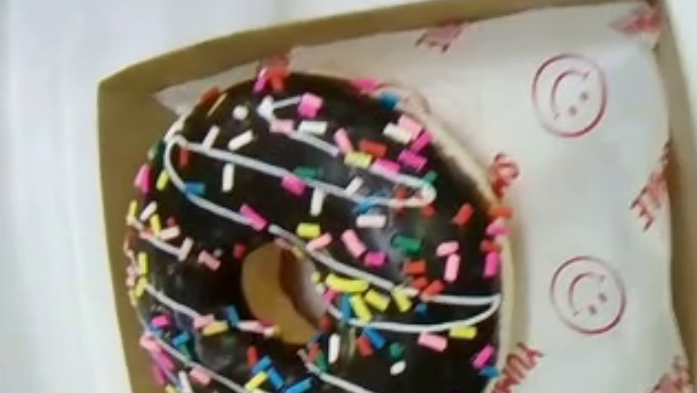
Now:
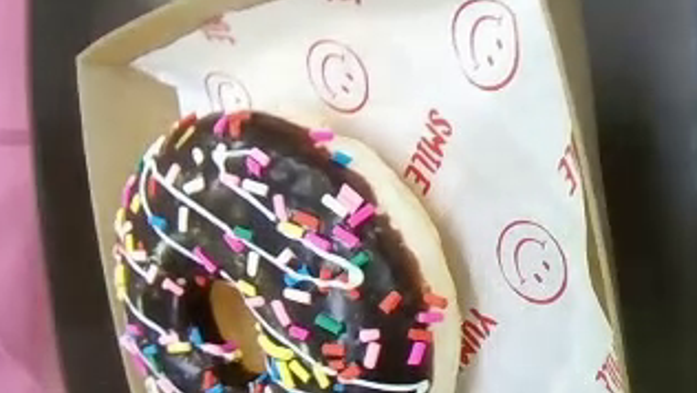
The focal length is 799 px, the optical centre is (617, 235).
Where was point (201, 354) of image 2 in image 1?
moved
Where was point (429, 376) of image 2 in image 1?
moved
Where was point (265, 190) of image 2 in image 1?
moved
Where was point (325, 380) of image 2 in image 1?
moved
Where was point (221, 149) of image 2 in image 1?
moved
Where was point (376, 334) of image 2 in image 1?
moved
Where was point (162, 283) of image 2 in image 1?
moved
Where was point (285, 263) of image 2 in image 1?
moved
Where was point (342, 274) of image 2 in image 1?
moved
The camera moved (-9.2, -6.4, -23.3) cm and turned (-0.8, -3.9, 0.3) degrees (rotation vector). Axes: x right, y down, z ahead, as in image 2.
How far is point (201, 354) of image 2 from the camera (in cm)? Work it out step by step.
In image 1: it moved, so can't triangulate
Depth ≈ 18.2 cm
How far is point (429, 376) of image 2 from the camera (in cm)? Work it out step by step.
In image 1: it moved, so can't triangulate
Depth ≈ 16.8 cm
